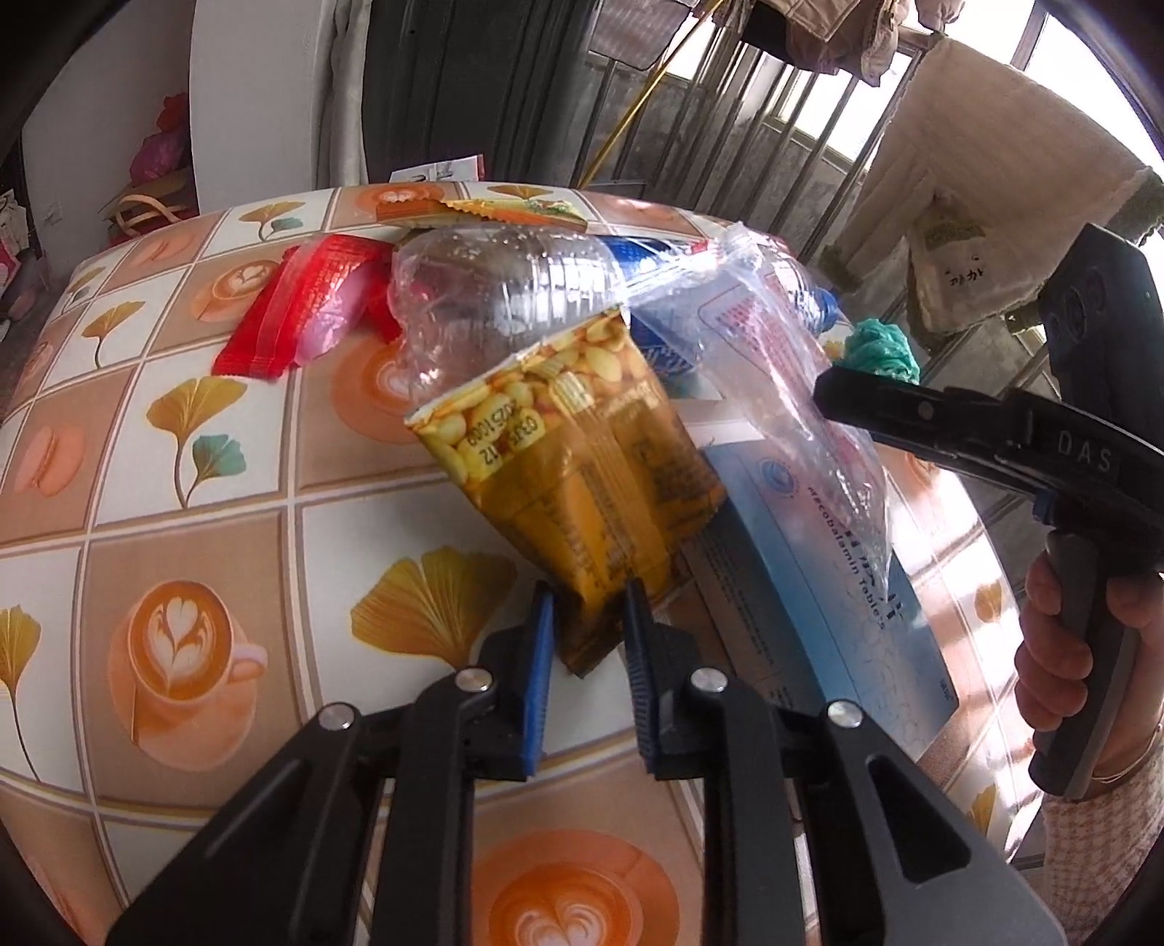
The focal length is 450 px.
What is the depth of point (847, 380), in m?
0.116
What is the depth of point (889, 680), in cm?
10.4
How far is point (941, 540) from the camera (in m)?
0.196
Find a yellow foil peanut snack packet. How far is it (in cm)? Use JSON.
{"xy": [567, 444], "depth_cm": 10.6}
